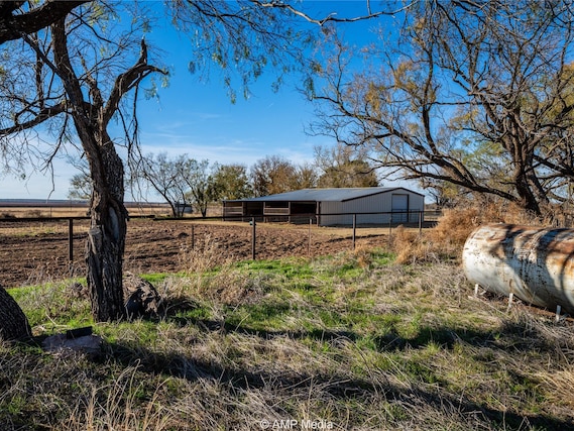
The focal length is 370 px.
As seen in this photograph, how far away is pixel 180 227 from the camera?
23592mm

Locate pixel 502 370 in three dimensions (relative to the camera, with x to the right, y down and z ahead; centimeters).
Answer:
(189, 136, 318)

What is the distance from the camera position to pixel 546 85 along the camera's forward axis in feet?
31.2

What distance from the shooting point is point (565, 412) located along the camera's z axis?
2.64 metres

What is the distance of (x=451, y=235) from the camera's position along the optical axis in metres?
10.1

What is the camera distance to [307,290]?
19.4 feet

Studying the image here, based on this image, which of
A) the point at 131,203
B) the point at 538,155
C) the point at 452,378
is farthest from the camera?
the point at 538,155

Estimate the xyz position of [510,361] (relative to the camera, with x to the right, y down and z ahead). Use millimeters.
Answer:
(2068, 1351, 3361)

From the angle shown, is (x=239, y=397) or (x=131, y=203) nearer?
(x=239, y=397)

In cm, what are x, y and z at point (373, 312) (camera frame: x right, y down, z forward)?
(112, 125, 476)

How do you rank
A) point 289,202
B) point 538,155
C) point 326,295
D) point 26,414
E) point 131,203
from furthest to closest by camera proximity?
point 289,202 → point 538,155 → point 326,295 → point 131,203 → point 26,414

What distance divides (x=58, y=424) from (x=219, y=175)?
39.5 metres

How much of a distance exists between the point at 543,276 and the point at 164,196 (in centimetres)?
455

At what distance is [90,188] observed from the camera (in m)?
4.35

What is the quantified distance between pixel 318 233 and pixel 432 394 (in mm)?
17747

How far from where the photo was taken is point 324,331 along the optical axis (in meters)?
4.04

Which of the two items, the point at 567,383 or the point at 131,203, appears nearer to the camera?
the point at 567,383

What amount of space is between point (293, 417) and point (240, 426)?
0.35 m

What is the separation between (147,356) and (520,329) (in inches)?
157

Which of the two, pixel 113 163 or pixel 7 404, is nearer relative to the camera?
pixel 7 404

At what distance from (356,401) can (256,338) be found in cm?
140

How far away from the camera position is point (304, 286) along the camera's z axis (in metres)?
6.12

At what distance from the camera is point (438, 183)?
41.3ft
